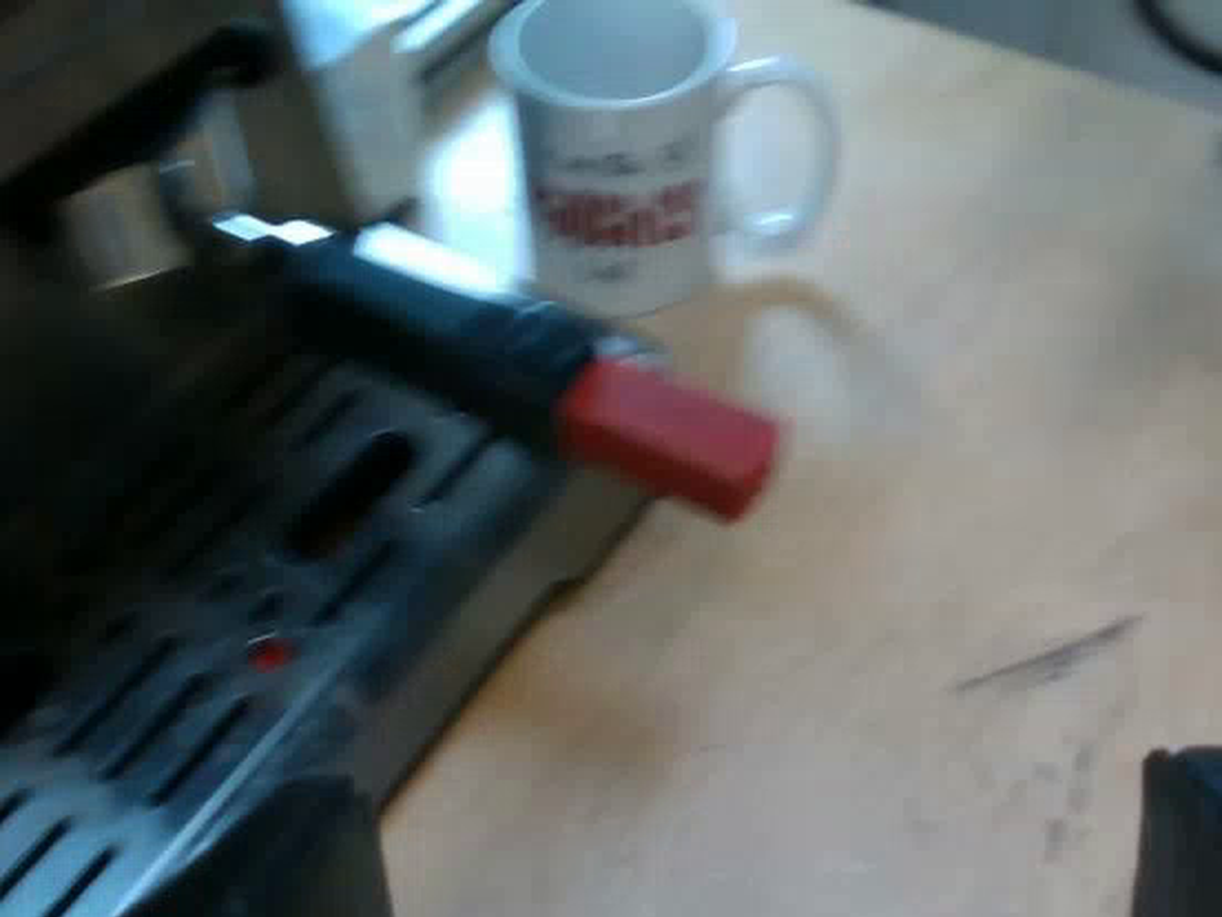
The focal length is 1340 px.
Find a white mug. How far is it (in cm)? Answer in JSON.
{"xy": [623, 215], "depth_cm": 49.2}
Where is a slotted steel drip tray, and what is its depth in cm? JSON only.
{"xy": [313, 552], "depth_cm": 39.3}
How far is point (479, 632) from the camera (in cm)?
39.3
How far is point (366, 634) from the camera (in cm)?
37.0
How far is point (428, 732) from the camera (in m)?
0.387
